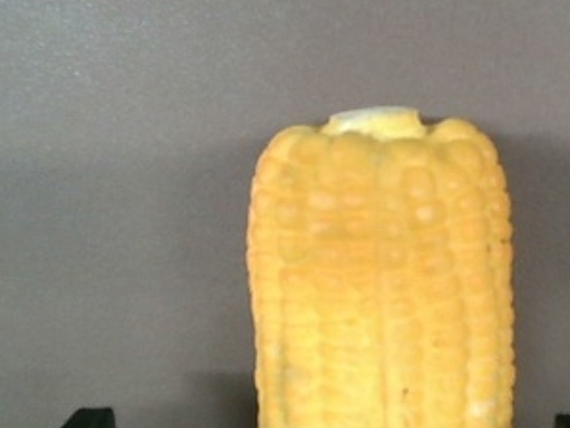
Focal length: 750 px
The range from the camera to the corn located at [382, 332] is 126 millimetres.
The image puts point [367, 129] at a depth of 132 millimetres.
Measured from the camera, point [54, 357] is 189 millimetres away.
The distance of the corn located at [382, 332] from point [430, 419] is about 18 millimetres.
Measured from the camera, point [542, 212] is 161 millimetres away.
